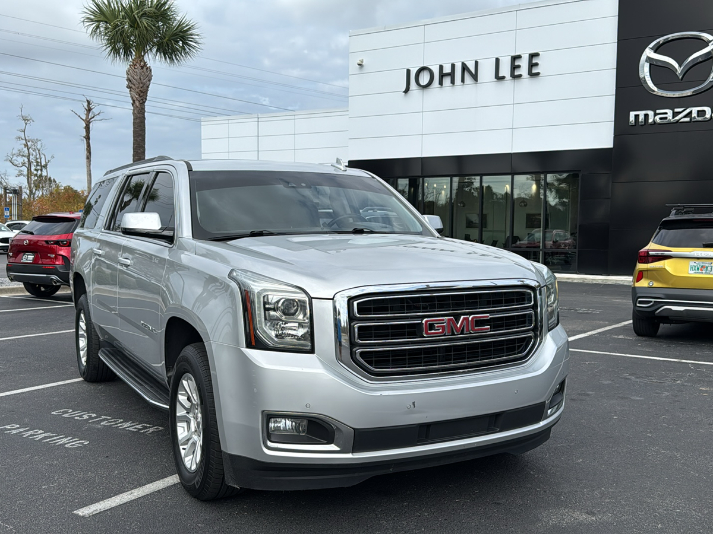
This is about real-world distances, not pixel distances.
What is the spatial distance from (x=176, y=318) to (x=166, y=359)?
1.15 ft

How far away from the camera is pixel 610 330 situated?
33.3 ft

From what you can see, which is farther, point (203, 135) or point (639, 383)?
point (203, 135)

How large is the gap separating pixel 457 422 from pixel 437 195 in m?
22.8

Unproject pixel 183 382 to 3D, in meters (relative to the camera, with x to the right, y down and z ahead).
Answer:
(-0.95, 0.64, 3.84)

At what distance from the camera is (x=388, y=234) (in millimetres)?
4683

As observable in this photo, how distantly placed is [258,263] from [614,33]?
21.4 meters

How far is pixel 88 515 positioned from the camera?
11.8 feet

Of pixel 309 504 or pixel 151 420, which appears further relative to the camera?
pixel 151 420

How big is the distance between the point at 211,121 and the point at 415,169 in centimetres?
1305

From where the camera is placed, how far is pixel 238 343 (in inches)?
127

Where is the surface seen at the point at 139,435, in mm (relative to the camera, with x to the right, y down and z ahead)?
(-1534, 1192, 4964)

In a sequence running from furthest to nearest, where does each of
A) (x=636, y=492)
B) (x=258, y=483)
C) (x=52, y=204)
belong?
(x=52, y=204) → (x=636, y=492) → (x=258, y=483)

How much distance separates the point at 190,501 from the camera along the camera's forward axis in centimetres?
375

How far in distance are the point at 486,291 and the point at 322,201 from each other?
5.67ft

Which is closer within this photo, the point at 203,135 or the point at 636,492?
the point at 636,492

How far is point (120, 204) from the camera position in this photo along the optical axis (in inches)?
232

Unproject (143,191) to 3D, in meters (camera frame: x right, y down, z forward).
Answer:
(-1.64, -0.59, 5.42)

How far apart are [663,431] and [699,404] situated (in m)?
1.01

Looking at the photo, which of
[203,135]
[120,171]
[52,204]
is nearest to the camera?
[120,171]

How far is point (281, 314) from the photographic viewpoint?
3.22 metres

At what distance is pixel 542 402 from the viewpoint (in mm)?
3602

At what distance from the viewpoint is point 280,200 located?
4699mm
